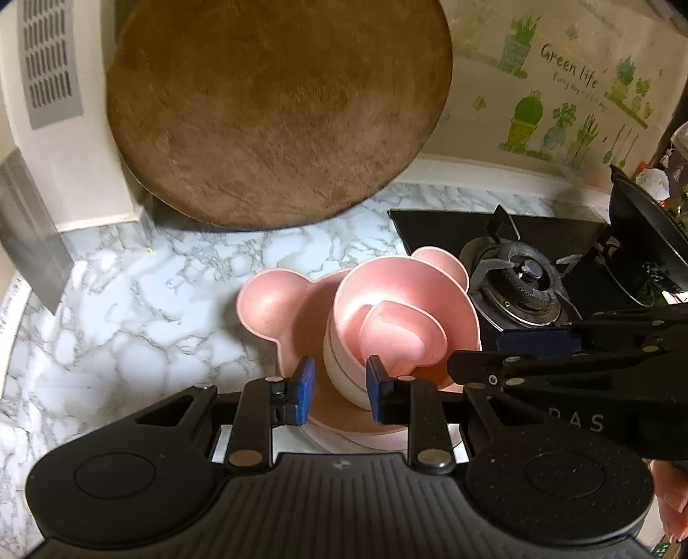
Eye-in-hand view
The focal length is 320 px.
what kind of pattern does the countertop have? grey and white marble veining
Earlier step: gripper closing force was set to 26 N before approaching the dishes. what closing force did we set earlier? 26 N
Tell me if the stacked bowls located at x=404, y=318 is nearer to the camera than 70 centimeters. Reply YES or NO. YES
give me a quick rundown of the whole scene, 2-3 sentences It's a kitchen counter with pink dishes stacked in the middle, in front of the black gripper. A big round brown board leans against the wall behind them. There's a gas stove and a dark pan on the right, and the wall behind has a plant-themed print.
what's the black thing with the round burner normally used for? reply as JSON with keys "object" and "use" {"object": "stove", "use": "cooking food"}
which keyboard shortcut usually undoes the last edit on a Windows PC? Ctrl+Z
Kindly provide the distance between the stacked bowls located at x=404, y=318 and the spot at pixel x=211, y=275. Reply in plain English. Around 24.0 centimeters.
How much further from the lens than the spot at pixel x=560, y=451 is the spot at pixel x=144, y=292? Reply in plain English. 28.8 centimeters.
